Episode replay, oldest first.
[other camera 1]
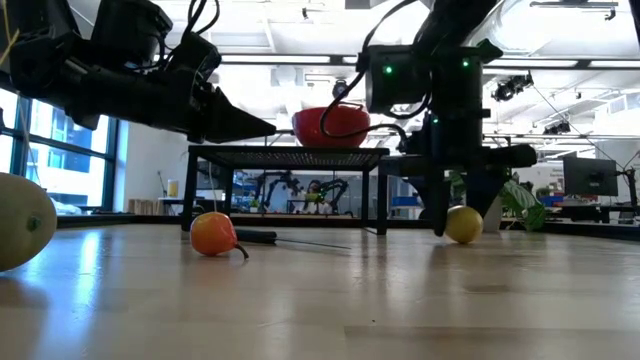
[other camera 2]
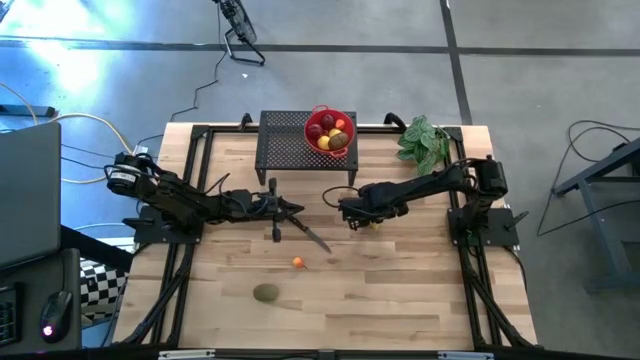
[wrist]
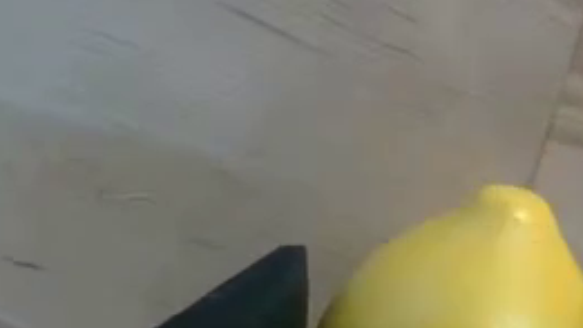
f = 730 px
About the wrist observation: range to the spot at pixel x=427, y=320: 3 inches
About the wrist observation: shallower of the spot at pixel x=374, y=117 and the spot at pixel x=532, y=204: the spot at pixel x=532, y=204
